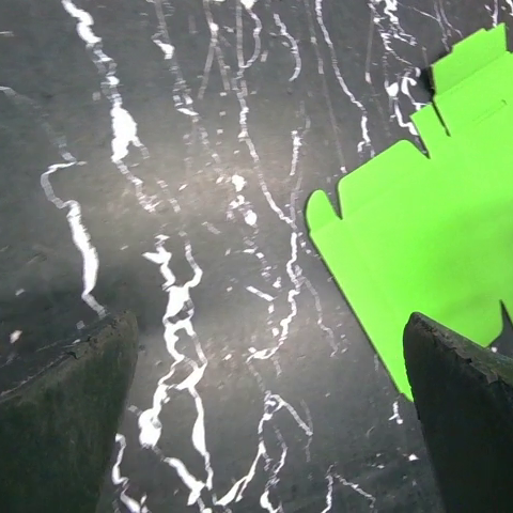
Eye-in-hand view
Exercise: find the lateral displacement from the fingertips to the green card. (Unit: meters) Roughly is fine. Right 0.14 meters
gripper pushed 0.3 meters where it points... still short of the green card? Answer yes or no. No
